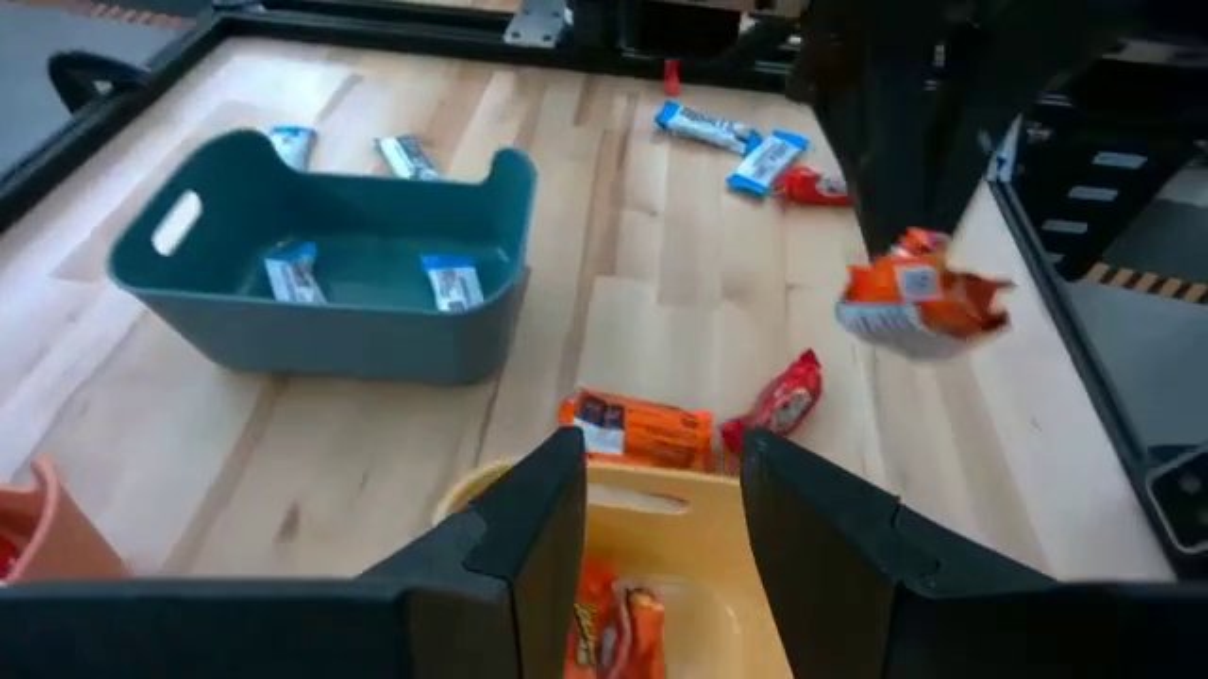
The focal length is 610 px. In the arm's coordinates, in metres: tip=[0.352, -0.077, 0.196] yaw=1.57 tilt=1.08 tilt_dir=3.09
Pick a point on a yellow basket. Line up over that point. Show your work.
Yellow basket: at (665, 515)
Going straight down, the gripper lands: below the image
Offset right in the image ≈ 0.025 m
Offset up in the image ≈ 0.059 m
Image right, in the arm's axes = (cos(yaw), sin(yaw)) = (cos(1.57), sin(1.57)) = (0.001, 1.000)
Image up, in the arm's axes = (-sin(yaw), cos(yaw)) = (-1.000, 0.001)
Move = offset right × image right + offset up × image up = 0.025 × (0.001, 1.000) + 0.059 × (-1.000, 0.001) = (-0.059, 0.025) m
Goal = tip + move = (0.352, -0.077) + (-0.059, 0.025) = (0.293, -0.052) m
Length of the move = √((-0.059)² + 0.025²) = 0.064 m
Lined up before moving (within 0.02 m)? 0.064 ≥ 0.02, so no
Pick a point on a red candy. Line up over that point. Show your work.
Red candy: at (786, 398)
Going straight down, the gripper lands: below the image
Offset right in the image ≈ 0.101 m
Offset up in the image ≈ 0.143 m
Image right, in the arm's axes = (cos(yaw), sin(yaw)) = (cos(1.57), sin(1.57)) = (0.001, 1.000)
Image up, in the arm's axes = (-sin(yaw), cos(yaw)) = (-1.000, 0.001)
Move = offset right × image right + offset up × image up = 0.101 × (0.001, 1.000) + 0.143 × (-1.000, 0.001) = (-0.143, 0.101) m
Goal = tip + move = (0.352, -0.077) + (-0.143, 0.101) = (0.209, 0.024) m
Length of the move = √((-0.143)² + 0.101²) = 0.175 m
Lined up before moving (within 0.02 m)? 0.175 ≥ 0.02, so no
